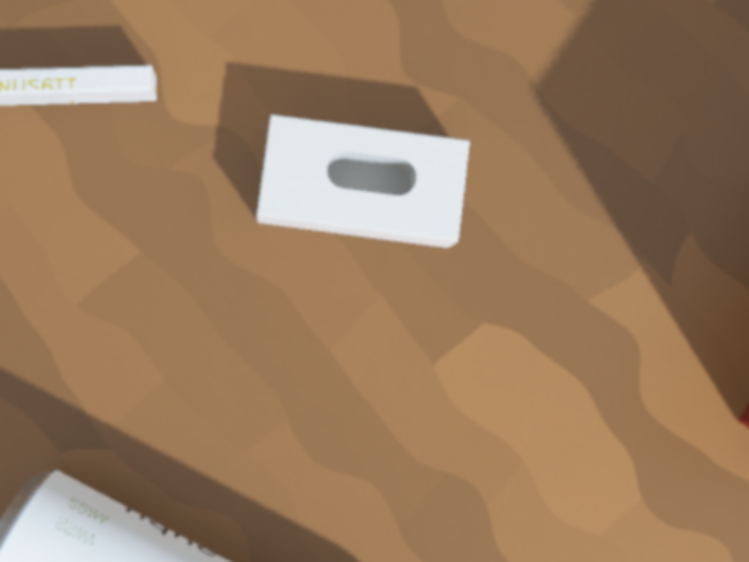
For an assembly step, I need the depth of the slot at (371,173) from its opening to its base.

1.6cm.

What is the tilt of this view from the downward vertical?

6°.

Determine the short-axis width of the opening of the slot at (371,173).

1.2cm.

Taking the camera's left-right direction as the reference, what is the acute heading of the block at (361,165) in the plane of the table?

7°.

